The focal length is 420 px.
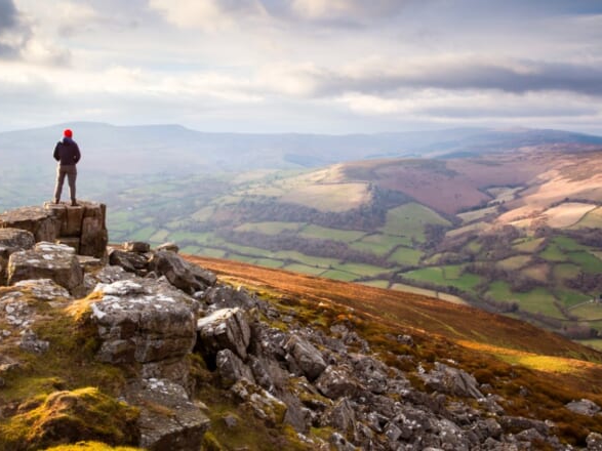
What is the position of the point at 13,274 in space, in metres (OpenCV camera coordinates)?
(-13.25, 2.26, 19.03)

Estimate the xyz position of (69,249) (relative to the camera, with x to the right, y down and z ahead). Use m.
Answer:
(-12.64, 1.33, 22.61)

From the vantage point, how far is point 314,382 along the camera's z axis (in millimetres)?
26689

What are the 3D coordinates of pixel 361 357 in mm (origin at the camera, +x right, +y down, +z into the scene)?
(4939, 10878, 35162)

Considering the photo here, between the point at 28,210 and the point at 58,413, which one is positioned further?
the point at 28,210

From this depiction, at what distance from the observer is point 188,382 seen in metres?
16.7

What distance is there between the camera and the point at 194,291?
32.6 meters

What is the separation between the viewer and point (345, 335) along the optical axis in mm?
42770

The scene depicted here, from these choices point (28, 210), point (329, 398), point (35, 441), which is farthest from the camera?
point (28, 210)

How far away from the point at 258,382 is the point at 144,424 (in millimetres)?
8480

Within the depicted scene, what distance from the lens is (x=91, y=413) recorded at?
11824mm

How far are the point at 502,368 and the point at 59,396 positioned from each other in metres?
44.7

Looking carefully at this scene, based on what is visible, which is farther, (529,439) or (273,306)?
(273,306)

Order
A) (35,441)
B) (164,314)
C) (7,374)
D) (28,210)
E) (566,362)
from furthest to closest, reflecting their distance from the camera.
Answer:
1. (566,362)
2. (28,210)
3. (164,314)
4. (7,374)
5. (35,441)

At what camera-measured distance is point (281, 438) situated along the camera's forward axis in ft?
56.8

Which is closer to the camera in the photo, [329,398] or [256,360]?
[256,360]

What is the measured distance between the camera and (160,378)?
15737 mm

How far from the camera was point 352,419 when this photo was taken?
74.4ft

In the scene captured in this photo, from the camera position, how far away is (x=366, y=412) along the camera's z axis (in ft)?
83.8

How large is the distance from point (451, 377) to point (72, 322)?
30.3 m

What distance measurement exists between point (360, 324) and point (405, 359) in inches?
339

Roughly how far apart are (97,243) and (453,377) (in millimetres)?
30517

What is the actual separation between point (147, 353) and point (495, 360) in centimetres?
5085
